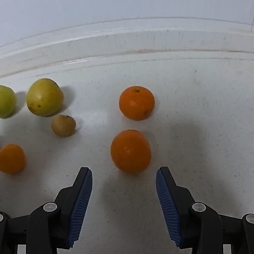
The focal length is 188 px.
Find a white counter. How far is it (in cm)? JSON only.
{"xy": [227, 155], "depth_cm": 17.9}
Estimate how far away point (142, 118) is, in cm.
21.2
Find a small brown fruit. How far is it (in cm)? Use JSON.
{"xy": [63, 126], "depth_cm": 19.6}
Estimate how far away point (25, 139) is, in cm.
21.3
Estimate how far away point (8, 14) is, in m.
0.243
